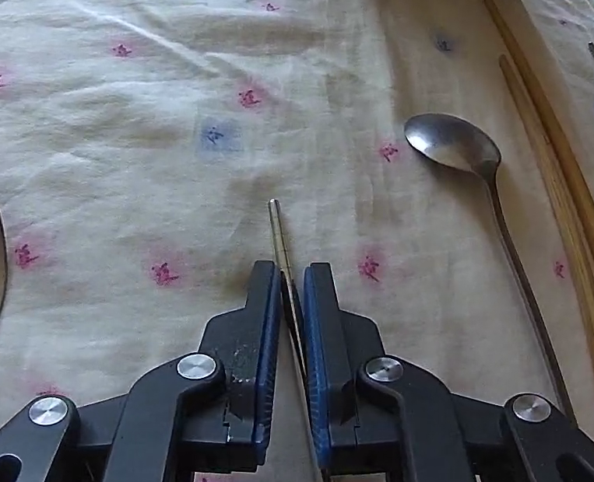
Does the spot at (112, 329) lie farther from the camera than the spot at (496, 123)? no
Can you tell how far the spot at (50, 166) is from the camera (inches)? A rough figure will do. It's 5 inches away.
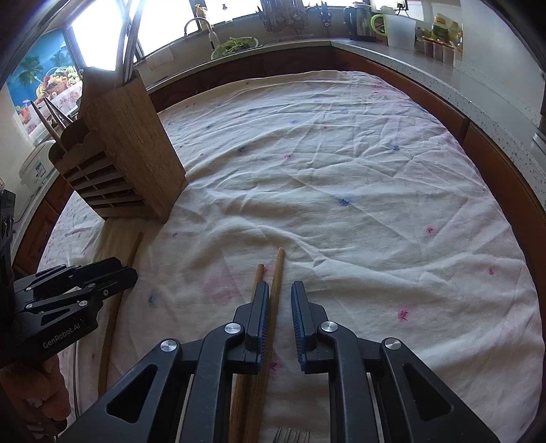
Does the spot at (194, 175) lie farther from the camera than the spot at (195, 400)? yes
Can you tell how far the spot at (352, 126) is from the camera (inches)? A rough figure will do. It's 9 inches away.
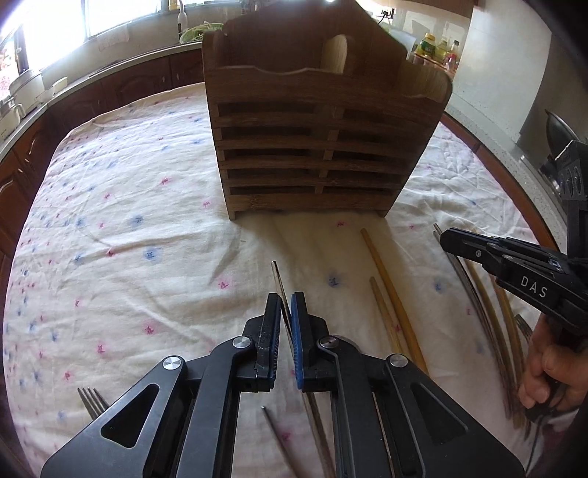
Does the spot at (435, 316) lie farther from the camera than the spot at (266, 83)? yes
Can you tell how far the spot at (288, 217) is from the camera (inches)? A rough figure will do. It's 7 inches away.
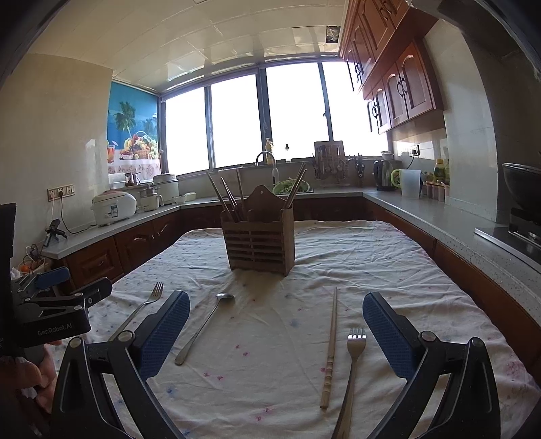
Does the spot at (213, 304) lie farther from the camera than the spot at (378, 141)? no
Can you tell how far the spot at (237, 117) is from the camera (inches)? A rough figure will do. It's 81 inches away.
